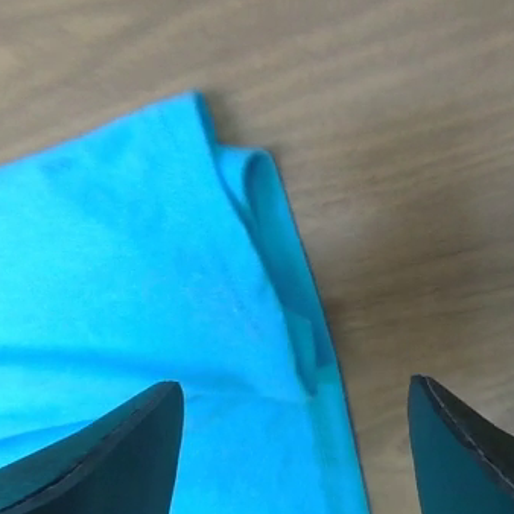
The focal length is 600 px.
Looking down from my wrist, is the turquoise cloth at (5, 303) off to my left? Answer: yep
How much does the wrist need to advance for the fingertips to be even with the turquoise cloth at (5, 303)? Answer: about 5.6 cm
